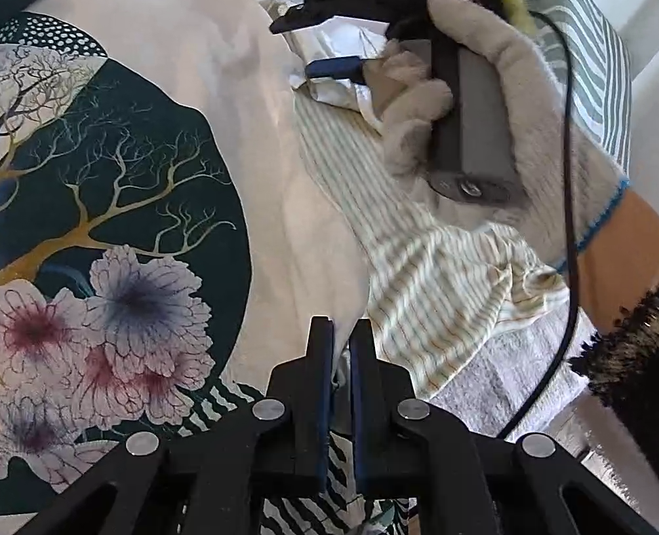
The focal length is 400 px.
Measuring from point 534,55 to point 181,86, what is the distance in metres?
0.215

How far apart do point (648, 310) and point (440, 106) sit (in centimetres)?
13.1

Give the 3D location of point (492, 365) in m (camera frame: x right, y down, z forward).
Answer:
(0.103, 0.064, 0.236)

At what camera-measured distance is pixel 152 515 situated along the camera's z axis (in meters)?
0.056

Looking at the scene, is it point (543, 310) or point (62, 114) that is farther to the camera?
point (543, 310)

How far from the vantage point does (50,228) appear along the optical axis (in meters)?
0.139

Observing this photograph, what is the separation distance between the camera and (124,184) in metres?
0.172

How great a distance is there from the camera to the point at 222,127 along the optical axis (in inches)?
9.17

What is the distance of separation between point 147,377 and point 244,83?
0.749ft

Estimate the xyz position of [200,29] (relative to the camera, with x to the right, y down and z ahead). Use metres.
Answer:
(-0.112, -0.202, 0.288)

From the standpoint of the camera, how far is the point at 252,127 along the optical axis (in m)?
0.249

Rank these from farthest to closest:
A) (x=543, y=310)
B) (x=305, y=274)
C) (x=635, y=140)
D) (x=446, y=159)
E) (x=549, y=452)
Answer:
1. (x=635, y=140)
2. (x=543, y=310)
3. (x=305, y=274)
4. (x=446, y=159)
5. (x=549, y=452)

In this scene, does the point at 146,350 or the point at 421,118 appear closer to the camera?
the point at 146,350

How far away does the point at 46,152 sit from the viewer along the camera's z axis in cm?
15.5

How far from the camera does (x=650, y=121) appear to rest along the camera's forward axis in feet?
3.058

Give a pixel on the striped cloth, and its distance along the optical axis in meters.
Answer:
(440, 272), 0.260 meters

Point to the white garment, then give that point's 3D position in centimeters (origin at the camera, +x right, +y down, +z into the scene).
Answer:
[329, 43], at (-0.1, -20.7, 33.1)

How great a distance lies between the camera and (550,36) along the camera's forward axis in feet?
1.823

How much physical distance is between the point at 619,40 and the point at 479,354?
1.054m
